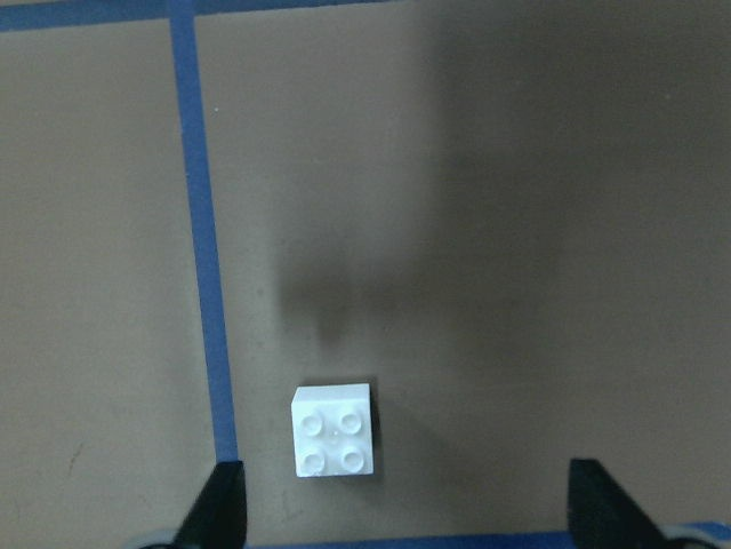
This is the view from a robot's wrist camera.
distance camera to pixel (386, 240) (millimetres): 200
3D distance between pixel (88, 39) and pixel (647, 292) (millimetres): 229
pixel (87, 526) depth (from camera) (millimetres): 216
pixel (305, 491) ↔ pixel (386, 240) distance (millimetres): 107
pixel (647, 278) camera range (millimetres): 200
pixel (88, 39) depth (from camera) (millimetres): 193
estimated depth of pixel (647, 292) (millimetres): 201
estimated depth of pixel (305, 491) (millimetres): 214
